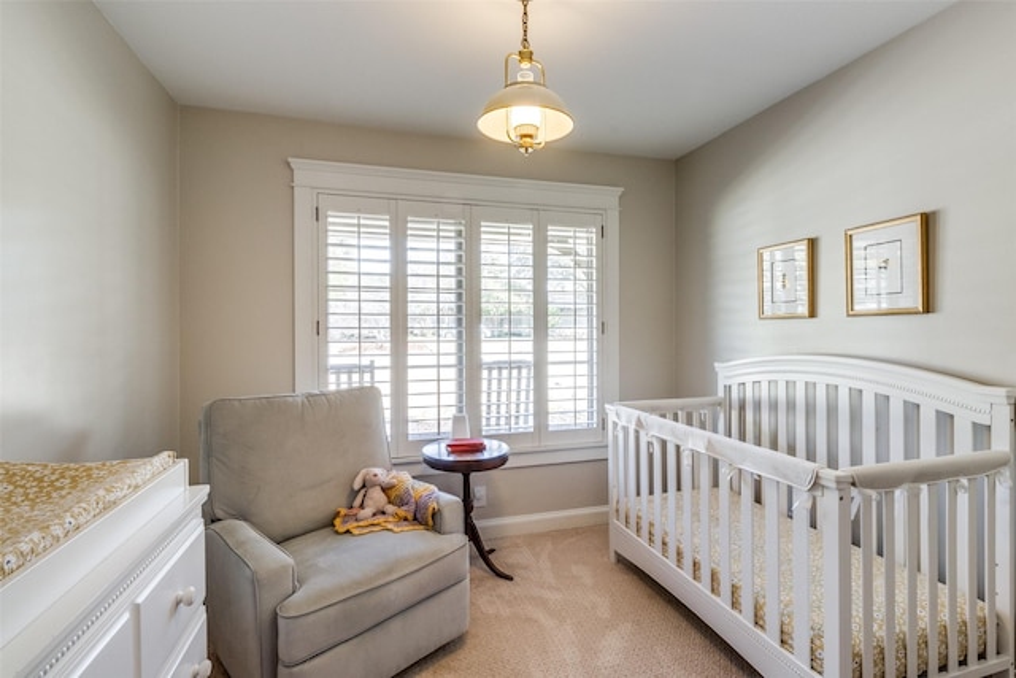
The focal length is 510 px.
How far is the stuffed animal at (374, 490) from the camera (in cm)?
221.9
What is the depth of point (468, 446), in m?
2.56
